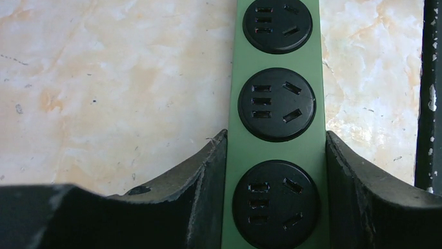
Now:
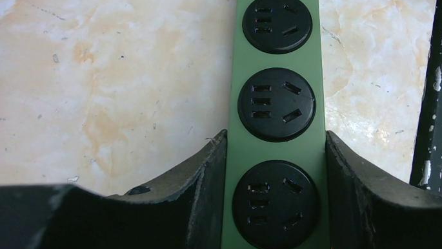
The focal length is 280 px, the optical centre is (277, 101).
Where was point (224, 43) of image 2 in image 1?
[205, 77]
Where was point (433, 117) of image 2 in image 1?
[432, 139]
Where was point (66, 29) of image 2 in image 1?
[29, 75]
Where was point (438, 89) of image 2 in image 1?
[434, 109]
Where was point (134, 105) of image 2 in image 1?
[110, 155]
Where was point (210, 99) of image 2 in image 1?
[193, 141]
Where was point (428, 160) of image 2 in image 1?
[430, 187]
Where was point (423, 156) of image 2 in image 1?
[425, 182]
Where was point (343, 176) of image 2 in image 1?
on the gripper
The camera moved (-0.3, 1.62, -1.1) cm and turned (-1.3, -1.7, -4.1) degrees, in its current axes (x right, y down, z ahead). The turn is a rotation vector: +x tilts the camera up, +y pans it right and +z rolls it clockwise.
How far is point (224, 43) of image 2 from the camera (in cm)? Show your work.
Match in image 1: (205, 77)
Lens distortion: small
With the camera's turn undone = (205, 77) rotated by (1.3, 1.7, 4.1) degrees = (216, 66)
Shift in y = 66 − 43 = 23 px
Pixels from centre = 66 − 101 = -35 px
Depth = (focal length × move down − pixels from centre × move ahead) ÷ shift = (280 × 1.62 − (-35) × (-1.1)) ÷ 23 = (453.6 − 38.5) ÷ 23 = 415.1 ÷ 23 = 18.0 cm
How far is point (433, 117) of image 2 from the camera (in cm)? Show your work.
Match in image 1: (432, 139)
Lens distortion: small
With the camera's turn undone = (432, 139) rotated by (1.3, 1.7, 4.1) degrees = (440, 145)
Shift in y = 145 − 117 = 28 px
Pixels from centre = 145 − 101 = 44 px
Depth = (focal length × move down − pixels from centre × move ahead) ÷ shift = (280 × 1.62 − 44 × (-1.1)) ÷ 28 = (453.6 − (-48.4)) ÷ 28 = 502 ÷ 28 = 17.9 cm
